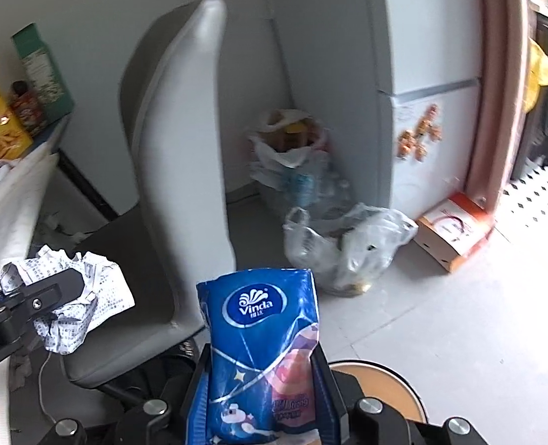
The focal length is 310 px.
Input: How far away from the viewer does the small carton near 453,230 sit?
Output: 0.913 metres
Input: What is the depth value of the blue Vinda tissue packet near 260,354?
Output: 0.095 metres
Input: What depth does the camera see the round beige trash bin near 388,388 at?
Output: 0.382 metres
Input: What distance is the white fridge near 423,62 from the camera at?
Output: 0.617 metres
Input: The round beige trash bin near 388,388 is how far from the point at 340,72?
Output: 0.783 metres
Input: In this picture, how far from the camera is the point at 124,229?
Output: 0.706 metres
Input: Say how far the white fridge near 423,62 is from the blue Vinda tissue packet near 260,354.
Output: 0.789 metres
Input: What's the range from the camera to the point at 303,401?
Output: 0.087 metres
